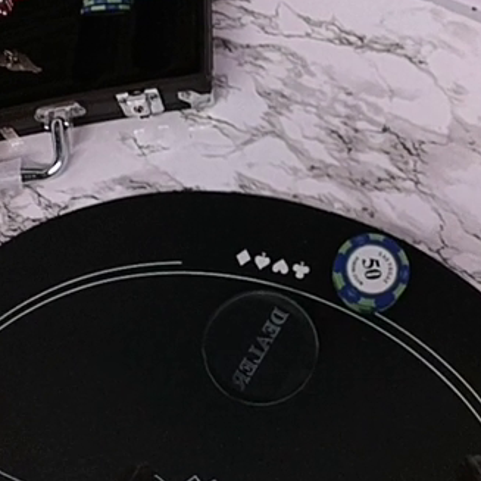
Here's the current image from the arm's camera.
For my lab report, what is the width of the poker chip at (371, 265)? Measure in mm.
Just about 40 millimeters.

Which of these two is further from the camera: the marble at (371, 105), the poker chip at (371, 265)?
I'd go with the marble.

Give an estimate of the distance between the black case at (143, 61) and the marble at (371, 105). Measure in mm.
154 millimeters

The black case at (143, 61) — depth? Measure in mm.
The camera is 311 millimeters from the black case at (143, 61).

